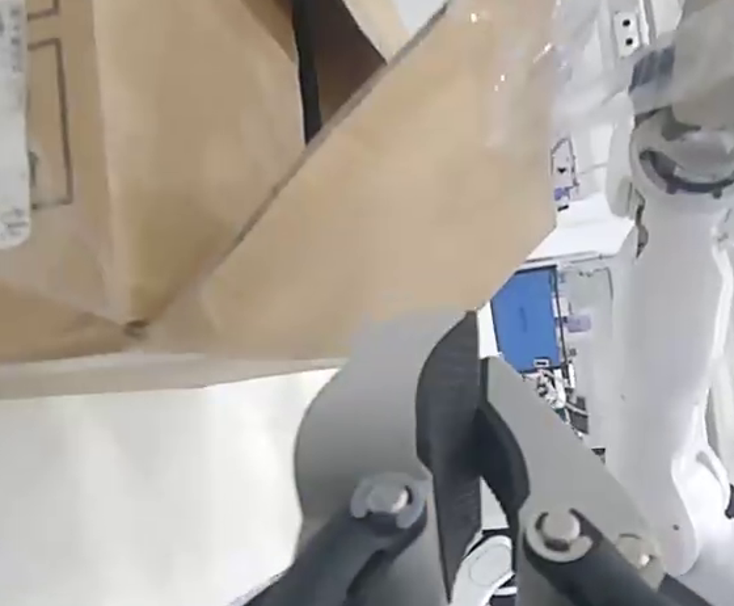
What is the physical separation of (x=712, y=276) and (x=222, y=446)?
1.190 feet

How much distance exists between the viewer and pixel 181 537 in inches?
16.03

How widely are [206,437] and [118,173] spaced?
0.354 metres

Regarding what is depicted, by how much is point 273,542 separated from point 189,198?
427 mm

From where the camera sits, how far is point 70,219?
0.131 metres

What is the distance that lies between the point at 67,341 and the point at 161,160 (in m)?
0.044

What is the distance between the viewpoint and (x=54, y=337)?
5.28 inches

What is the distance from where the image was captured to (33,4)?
0.135 m

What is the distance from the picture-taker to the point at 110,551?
34.3cm

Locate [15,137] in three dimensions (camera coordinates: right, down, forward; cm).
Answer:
(-6.7, -3.1, 13.4)

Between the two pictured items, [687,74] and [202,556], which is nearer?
[687,74]

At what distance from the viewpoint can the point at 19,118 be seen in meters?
0.134

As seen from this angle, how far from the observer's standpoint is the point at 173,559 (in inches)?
15.55

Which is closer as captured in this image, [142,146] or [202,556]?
[142,146]

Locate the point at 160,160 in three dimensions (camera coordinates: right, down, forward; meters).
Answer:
(-0.044, -0.031, 0.147)

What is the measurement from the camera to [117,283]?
0.130 metres

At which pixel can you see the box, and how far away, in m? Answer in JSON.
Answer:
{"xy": [143, 105], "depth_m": 0.144}
